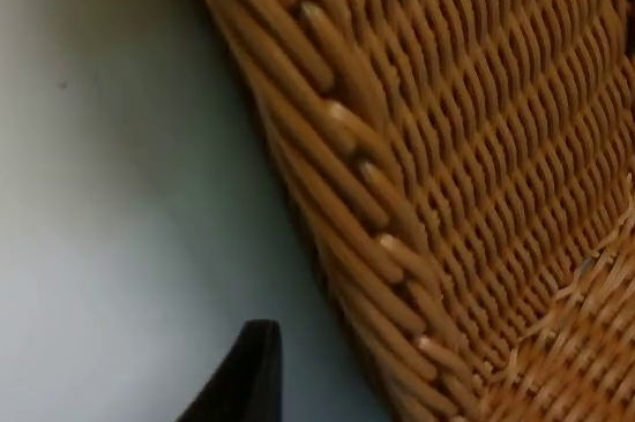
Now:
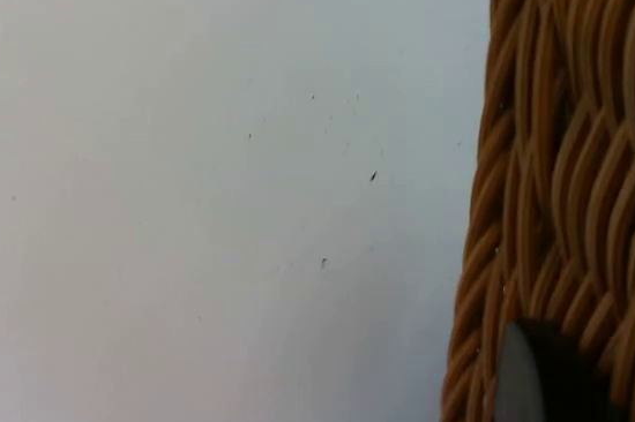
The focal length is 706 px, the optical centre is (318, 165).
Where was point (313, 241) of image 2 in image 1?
out of view
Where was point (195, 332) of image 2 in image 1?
out of view
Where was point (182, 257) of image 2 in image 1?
out of view
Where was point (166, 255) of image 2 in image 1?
out of view
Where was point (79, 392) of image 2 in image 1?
out of view
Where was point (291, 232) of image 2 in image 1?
out of view
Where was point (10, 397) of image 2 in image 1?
out of view
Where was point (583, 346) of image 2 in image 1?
on the gripper
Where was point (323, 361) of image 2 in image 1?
out of view
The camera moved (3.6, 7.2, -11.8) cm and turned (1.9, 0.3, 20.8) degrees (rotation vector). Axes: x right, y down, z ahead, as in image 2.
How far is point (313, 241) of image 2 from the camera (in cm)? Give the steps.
Same point in image 1: out of view, so can't triangulate
Depth by eye ≈ 35.1 cm
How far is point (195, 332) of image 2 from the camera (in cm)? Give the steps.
Same point in image 1: out of view, so can't triangulate
Depth by eye ≈ 29.9 cm
